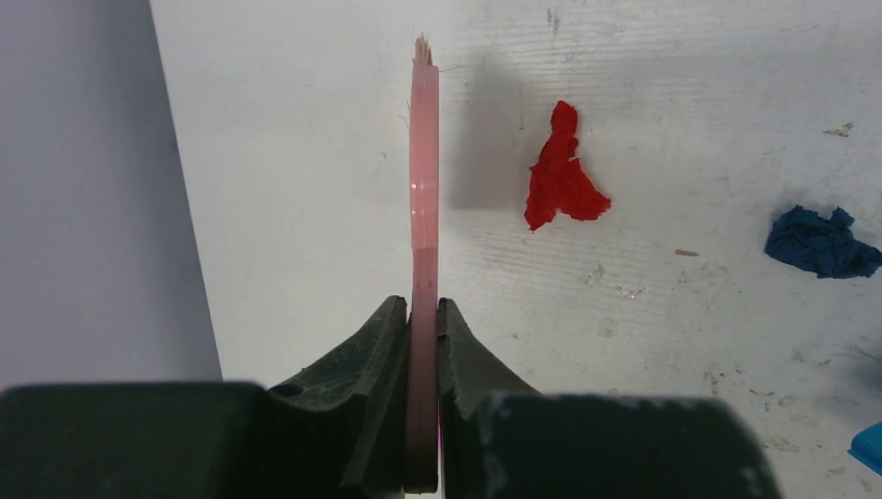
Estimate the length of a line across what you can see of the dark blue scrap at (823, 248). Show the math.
Real size ~ 3.3 cm
Edge pixels: (822, 278), (825, 218)
Apparent size = sqrt((825 - 822)**2 + (278 - 218)**2) = 60 px
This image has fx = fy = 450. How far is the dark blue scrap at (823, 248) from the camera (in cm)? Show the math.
Depth = focal length * real size / apparent size = 450 * 3.3 / 60 = 24.8 cm
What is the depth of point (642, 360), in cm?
29.8
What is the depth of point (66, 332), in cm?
34.7
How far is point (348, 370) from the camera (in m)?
0.084
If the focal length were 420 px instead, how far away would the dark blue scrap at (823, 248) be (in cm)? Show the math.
Depth = focal length * real size / apparent size = 420 * 3.3 / 60 = 23.1 cm
